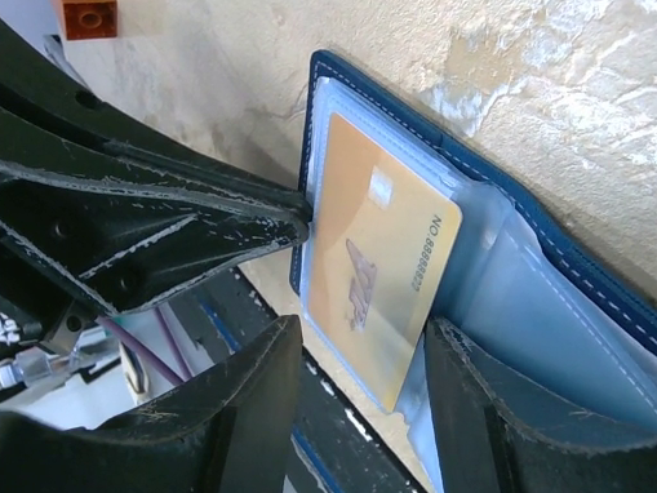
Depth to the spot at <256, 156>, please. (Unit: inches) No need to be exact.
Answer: 9 inches.
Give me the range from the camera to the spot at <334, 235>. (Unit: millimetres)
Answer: Roughly 166 millimetres from the viewpoint.
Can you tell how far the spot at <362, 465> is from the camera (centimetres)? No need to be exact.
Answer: Approximately 22 centimetres.
